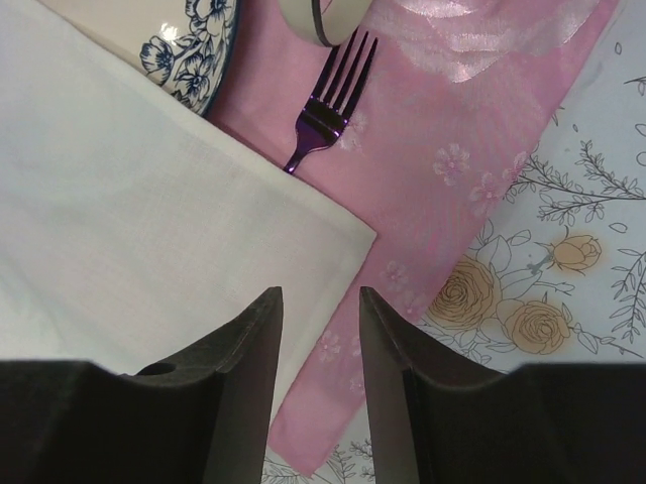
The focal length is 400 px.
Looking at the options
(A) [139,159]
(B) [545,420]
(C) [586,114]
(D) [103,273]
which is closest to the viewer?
(B) [545,420]

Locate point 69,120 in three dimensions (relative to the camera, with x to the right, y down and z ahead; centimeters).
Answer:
(-15.0, -7.5, 23.2)

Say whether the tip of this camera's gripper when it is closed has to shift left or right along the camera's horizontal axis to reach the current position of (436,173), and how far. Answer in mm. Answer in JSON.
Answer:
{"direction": "right", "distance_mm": 53}

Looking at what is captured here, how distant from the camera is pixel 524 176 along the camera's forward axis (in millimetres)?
180

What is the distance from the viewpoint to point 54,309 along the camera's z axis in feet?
0.89

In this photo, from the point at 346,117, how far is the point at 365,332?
0.372ft

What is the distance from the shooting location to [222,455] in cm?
6.6

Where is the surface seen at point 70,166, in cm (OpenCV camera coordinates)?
(-15.1, -4.8, 23.4)

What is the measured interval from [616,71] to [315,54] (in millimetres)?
131

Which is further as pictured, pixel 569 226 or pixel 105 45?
pixel 105 45

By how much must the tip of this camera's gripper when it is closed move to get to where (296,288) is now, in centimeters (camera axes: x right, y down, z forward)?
(-1.3, 0.4, 6.4)

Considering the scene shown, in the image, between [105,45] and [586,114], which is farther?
[105,45]

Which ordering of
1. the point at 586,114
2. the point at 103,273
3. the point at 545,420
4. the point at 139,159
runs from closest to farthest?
the point at 545,420
the point at 586,114
the point at 139,159
the point at 103,273

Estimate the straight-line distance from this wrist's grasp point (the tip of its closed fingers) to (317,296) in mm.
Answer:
61

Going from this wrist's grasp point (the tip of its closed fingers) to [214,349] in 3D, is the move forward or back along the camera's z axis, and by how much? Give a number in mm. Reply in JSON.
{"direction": "back", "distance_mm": 63}

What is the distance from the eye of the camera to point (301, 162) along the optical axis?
20.4 centimetres

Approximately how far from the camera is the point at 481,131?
17.4cm

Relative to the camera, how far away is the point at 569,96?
0.17 meters

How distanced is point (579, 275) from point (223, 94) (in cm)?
19.7

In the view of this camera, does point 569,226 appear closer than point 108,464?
No

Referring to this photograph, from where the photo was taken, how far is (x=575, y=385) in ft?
0.11

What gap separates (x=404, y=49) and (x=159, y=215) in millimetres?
155

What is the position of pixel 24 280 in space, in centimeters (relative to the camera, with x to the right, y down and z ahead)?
(-21.0, 2.4, 27.6)

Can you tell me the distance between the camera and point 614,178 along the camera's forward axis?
0.560 ft

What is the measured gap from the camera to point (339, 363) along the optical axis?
0.21 meters

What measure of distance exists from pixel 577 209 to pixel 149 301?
23.5 centimetres

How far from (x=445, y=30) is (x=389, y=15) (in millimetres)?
26
